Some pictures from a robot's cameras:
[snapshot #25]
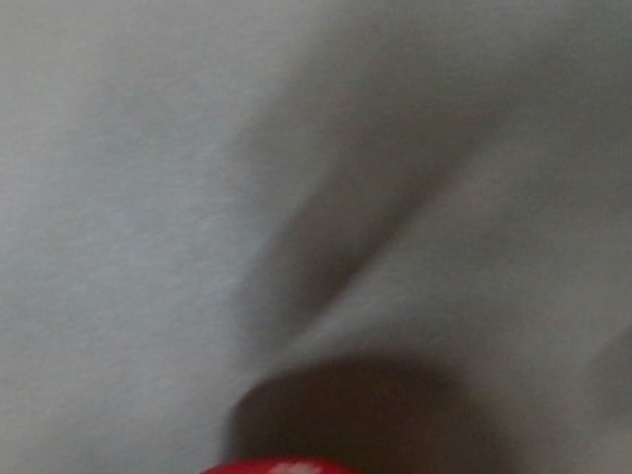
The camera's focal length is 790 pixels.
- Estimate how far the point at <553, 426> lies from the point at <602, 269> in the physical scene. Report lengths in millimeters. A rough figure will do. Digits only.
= 39
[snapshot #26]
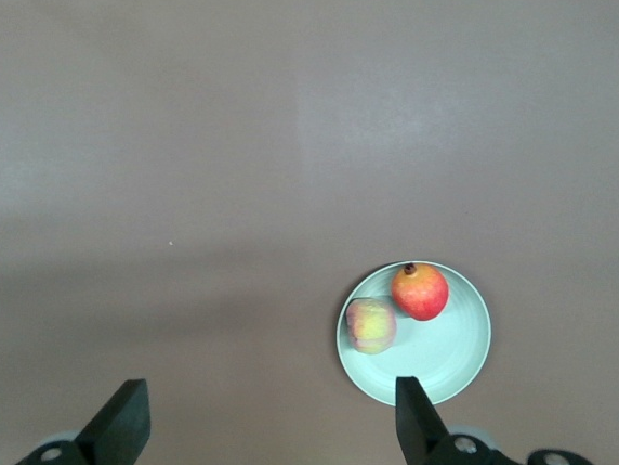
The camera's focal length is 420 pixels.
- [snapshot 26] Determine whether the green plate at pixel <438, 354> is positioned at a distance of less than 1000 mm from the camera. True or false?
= true
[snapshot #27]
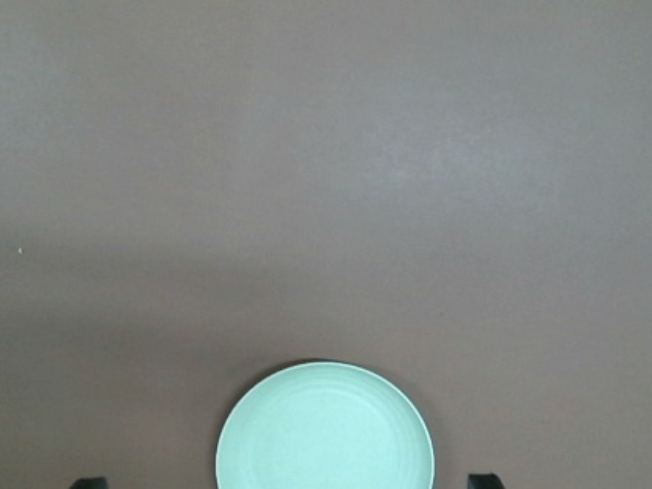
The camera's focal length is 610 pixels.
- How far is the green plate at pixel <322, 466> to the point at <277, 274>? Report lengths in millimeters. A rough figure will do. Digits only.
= 206
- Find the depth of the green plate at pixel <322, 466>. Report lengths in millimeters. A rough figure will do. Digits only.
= 620
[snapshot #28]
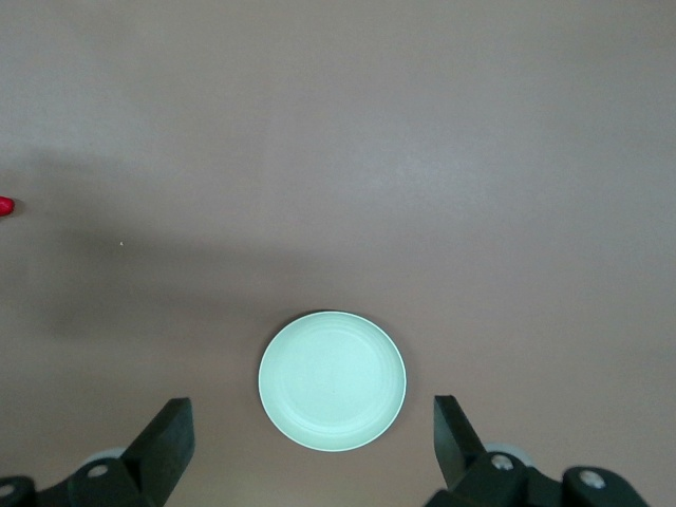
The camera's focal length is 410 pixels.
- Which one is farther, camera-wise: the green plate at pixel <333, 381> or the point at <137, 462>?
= green plate at pixel <333, 381>
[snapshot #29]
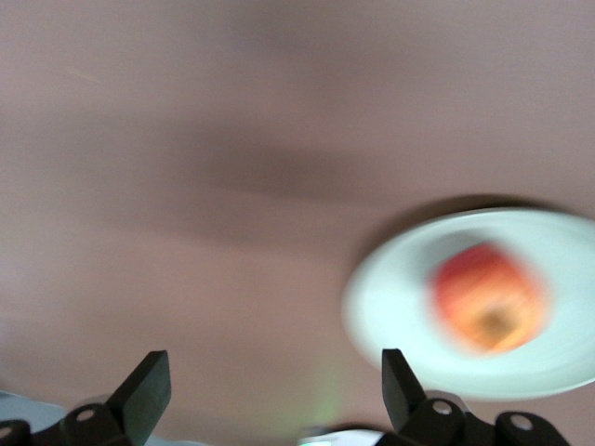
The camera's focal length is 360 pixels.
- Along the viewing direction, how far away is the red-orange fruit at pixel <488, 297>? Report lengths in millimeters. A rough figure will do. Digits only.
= 261
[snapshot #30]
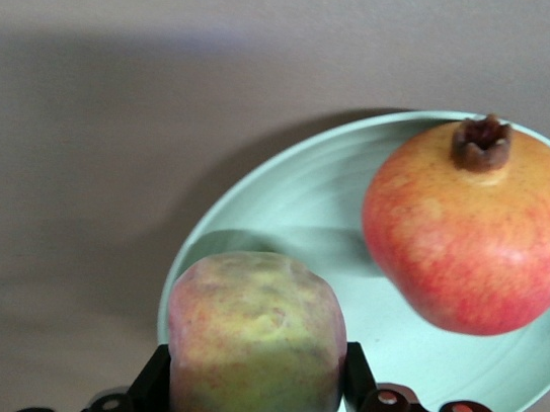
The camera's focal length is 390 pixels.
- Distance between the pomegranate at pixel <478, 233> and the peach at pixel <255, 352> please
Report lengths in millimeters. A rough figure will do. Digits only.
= 74
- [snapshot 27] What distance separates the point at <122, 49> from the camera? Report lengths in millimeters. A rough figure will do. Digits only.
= 602
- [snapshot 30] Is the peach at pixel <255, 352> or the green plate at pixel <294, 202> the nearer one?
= peach
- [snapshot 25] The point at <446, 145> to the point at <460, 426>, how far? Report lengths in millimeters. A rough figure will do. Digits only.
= 66
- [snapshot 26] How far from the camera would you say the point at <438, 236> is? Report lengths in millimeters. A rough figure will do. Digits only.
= 615
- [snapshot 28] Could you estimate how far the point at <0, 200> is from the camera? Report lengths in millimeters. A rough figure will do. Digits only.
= 592
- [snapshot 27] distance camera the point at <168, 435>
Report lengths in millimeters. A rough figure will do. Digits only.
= 631
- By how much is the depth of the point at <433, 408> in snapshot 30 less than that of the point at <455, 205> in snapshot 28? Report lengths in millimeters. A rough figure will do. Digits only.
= 369
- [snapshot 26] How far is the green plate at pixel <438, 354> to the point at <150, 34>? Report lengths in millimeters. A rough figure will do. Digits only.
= 624
